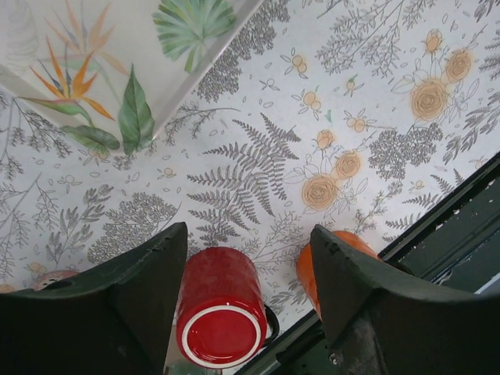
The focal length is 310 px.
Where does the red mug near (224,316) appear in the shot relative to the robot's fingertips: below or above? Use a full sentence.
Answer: In the shot, the red mug near (224,316) is below the robot's fingertips.
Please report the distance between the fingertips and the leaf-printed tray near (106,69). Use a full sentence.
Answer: The leaf-printed tray near (106,69) sits 21.0 cm from the gripper's fingertips.
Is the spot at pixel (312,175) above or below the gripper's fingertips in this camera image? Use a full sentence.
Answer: The spot at pixel (312,175) appears above the gripper's fingertips in the camera image.
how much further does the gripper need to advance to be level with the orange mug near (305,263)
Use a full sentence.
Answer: The along-axis distance from the fingertips to the orange mug near (305,263) works out to 7.5 cm.
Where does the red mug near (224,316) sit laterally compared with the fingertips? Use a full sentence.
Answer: The side offset from the fingertips to the red mug near (224,316) works out to 2.1 cm left.
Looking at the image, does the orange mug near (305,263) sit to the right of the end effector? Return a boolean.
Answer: True
